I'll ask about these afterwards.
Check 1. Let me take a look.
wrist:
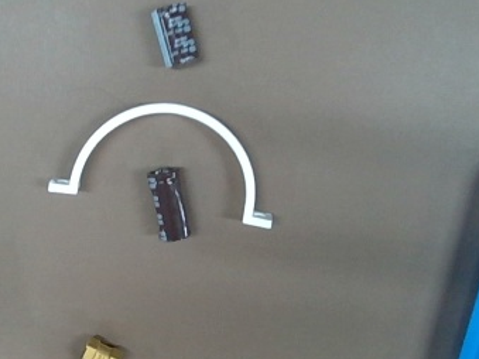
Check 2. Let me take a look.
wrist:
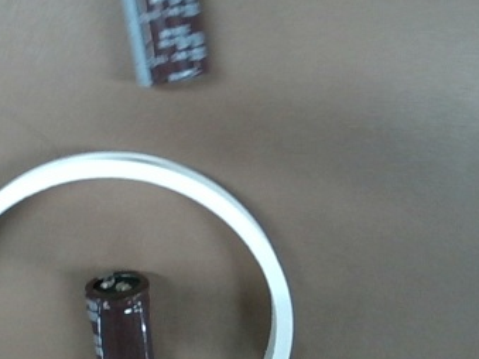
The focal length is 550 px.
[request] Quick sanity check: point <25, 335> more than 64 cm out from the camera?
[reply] No.
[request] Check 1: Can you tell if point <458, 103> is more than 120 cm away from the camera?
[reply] No.
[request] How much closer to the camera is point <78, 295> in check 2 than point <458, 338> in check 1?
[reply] 30.4 cm.
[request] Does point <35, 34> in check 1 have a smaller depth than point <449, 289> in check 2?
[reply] No.
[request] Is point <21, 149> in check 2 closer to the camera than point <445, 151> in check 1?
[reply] Yes.
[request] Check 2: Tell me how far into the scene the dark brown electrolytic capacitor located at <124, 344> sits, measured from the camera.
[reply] 23.3 cm.
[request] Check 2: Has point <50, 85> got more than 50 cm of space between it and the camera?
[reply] No.
